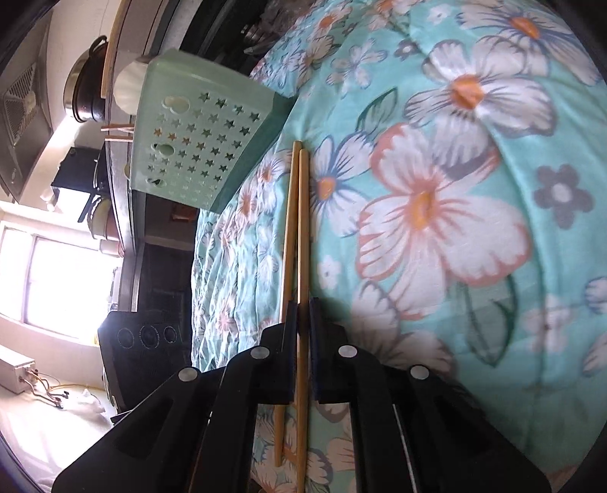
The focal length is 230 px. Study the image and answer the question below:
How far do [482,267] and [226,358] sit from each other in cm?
24.5

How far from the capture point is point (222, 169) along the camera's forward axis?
23.6cm

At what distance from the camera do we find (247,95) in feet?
0.547

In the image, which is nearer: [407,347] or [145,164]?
[407,347]

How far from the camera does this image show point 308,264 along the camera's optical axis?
0.128 metres

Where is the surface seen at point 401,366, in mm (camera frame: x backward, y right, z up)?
(-73, 37, -43)

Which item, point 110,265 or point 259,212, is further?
point 110,265

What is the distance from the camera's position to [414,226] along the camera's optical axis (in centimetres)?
7.5

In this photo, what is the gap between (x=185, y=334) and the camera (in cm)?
143.6

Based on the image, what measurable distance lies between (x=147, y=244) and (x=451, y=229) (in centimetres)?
152.3

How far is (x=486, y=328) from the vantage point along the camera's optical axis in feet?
0.157

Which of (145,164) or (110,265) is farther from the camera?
(110,265)

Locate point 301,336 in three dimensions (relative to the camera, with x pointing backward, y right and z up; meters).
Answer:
(-0.116, 0.000, -0.045)

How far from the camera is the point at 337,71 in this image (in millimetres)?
122

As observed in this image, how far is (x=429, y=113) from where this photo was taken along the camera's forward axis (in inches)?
2.78

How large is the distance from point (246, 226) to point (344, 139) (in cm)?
13.2

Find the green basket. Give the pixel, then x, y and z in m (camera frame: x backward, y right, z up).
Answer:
(200, 128), at (-0.184, -0.094, 0.115)

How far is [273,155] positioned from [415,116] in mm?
129
